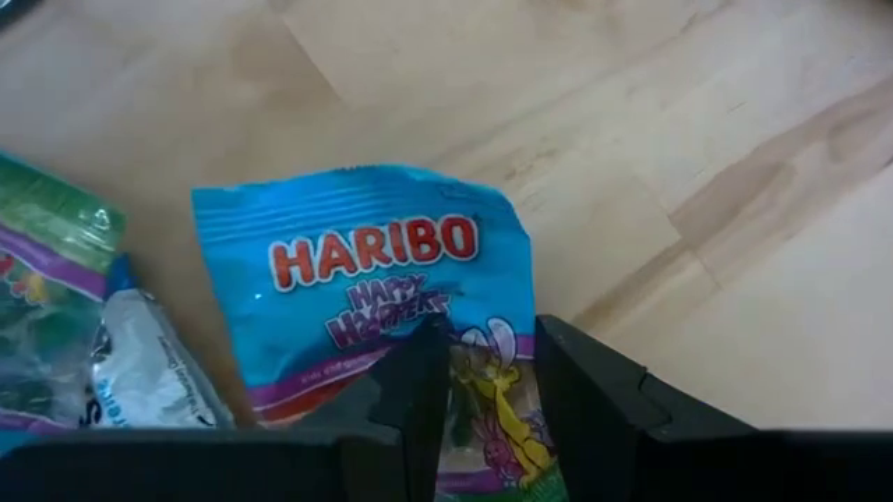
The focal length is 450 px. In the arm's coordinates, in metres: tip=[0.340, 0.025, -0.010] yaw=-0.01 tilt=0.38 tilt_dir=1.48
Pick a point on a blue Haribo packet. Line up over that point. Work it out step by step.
Blue Haribo packet: pixel (370, 272)
Going straight down, the gripper lands at: (492, 334)
Offset right in the picture: about -0.027 m
Offset up in the picture: about 0.015 m
Picture right, in the arm's axes = (cos(yaw), sin(yaw)) = (cos(-0.01), sin(-0.01)) = (1.000, -0.010)
Picture up, in the arm's axes = (-sin(yaw), cos(yaw)) = (0.010, 1.000)
Move = offset right * picture right + offset up * picture up = -0.027 * (1.000, -0.010) + 0.015 * (0.010, 1.000) = (-0.027, 0.015) m
Goal = tip + move = (0.340, 0.025) + (-0.027, 0.015) = (0.313, 0.040) m
Length of the move = sqrt((-0.027)^2 + 0.015^2) = 0.031 m
Already lined up (within 0.02 m)? 0.031 >= 0.02, so no
